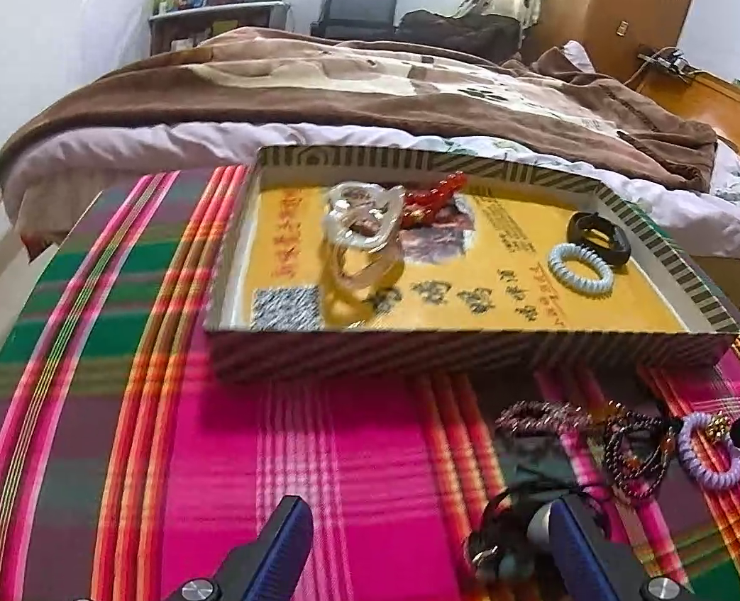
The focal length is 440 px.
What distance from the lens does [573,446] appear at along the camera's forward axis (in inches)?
7.21

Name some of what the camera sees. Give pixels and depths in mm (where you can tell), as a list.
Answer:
- black band (602, 230)
- charm (509, 535): 131 mm
- purple coil tie (707, 451)
- brown blanket (367, 83): 962 mm
- pale blue coil tie (581, 267)
- shallow striped box (367, 354): 191 mm

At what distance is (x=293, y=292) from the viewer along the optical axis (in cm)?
24.9

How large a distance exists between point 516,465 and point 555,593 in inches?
2.38

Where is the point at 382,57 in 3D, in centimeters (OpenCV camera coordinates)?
(1.1, -93.2, 147.5)

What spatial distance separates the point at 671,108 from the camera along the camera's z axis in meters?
1.580

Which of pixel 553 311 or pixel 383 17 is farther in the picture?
pixel 383 17

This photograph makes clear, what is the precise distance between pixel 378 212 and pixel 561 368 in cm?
14.1

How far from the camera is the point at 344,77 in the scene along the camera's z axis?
3.222ft

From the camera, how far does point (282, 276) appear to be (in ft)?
0.851

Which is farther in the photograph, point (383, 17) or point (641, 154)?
point (383, 17)

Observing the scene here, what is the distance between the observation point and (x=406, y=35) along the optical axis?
219.1 cm

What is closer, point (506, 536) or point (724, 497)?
point (506, 536)

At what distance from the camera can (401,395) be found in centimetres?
20.0

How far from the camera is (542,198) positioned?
1.301 ft

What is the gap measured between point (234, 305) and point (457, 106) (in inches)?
32.61

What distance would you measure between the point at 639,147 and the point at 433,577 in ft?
4.197

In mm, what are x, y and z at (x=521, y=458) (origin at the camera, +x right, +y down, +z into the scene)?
(67, 69, 176)
